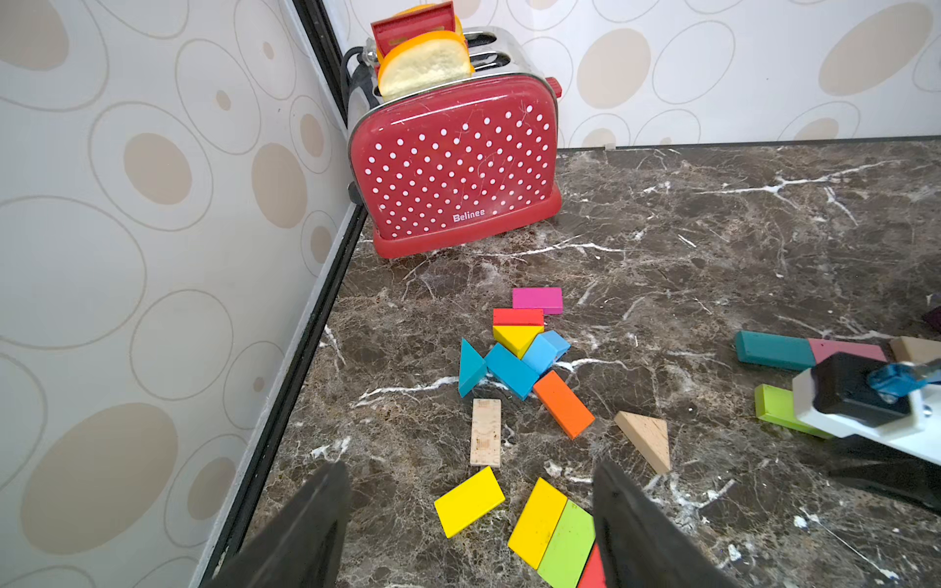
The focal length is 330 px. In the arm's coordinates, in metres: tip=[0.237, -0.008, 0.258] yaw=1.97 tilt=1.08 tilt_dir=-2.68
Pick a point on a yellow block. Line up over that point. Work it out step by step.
Yellow block: at (475, 497)
Spot straight below the gripper: (498, 520)
Offset right in the picture: about -0.020 m
Offset up in the picture: about 0.017 m
Picture right, in the arm's axes = (cos(yaw), sin(yaw)) = (cos(1.97), sin(1.97)) = (-0.389, 0.921)
Picture up, in the arm's axes = (-sin(yaw), cos(yaw)) = (-0.921, -0.389)
Move = offset right * picture right + offset up * picture up = -0.020 * (-0.389, 0.921) + 0.017 * (-0.921, -0.389) = (-0.008, -0.025) m
Target = tip + move = (0.237, -0.008) + (-0.008, -0.025) = (0.229, -0.033) m
Length of the move = sqrt((-0.008)^2 + (-0.025)^2) = 0.026 m
Lined up to begin with (within 0.02 m)? 0.026 >= 0.02, so no
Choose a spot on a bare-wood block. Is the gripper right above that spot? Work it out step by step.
Bare-wood block: at (485, 421)
Spot straight below the gripper: (498, 520)
Offset right in the picture: about -0.009 m
Offset up in the picture: about 0.079 m
Picture right, in the arm's axes = (cos(yaw), sin(yaw)) = (cos(1.97), sin(1.97)) = (-0.389, 0.921)
Picture up, in the arm's axes = (-sin(yaw), cos(yaw)) = (-0.921, -0.389)
Move = offset right * picture right + offset up * picture up = -0.009 * (-0.389, 0.921) + 0.079 * (-0.921, -0.389) = (-0.069, -0.039) m
Target = tip + move = (0.237, -0.008) + (-0.069, -0.039) = (0.168, -0.047) m
Length of the move = sqrt((-0.069)^2 + (-0.039)^2) = 0.079 m
Lined up (within 0.02 m)? 0.079 >= 0.02, so no
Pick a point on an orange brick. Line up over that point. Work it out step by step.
Orange brick: at (570, 413)
Spot straight below the gripper: (498, 520)
Offset right in the picture: about 0.076 m
Offset up in the picture: about 0.083 m
Picture right, in the arm's axes = (cos(yaw), sin(yaw)) = (cos(1.97), sin(1.97)) = (-0.389, 0.921)
Picture up, in the arm's axes = (-sin(yaw), cos(yaw)) = (-0.921, -0.389)
Move = offset right * picture right + offset up * picture up = 0.076 * (-0.389, 0.921) + 0.083 * (-0.921, -0.389) = (-0.106, 0.038) m
Target = tip + move = (0.237, -0.008) + (-0.106, 0.038) = (0.131, 0.030) m
Length of the move = sqrt((-0.106)^2 + 0.038^2) = 0.113 m
Lined up to begin with (within 0.02 m)? 0.113 >= 0.02, so no
